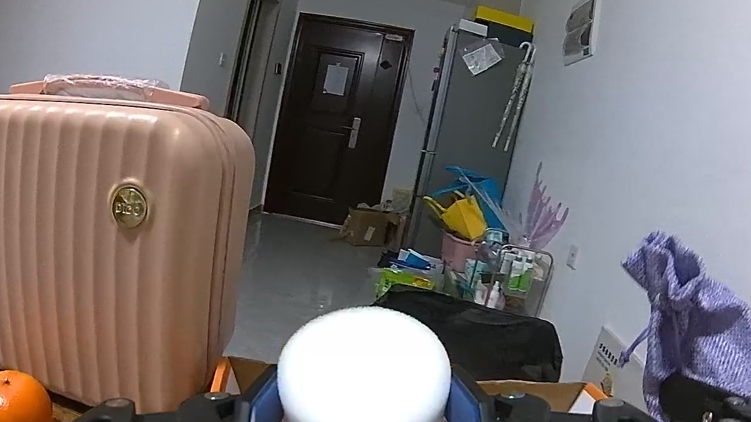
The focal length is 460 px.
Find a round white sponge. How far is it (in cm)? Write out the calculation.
Position in the image: (363, 377)
Edges: (279, 395), (448, 395)
Apparent size = 448 - 279 = 169 px
True size: about 4.9 cm
Distance = focal length * true size / apparent size = 460 * 4.9 / 169 = 13.3 cm
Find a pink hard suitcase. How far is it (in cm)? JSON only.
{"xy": [83, 229], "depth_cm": 25.3}
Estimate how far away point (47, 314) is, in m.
0.27
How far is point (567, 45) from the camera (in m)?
1.88
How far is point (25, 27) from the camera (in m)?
2.08
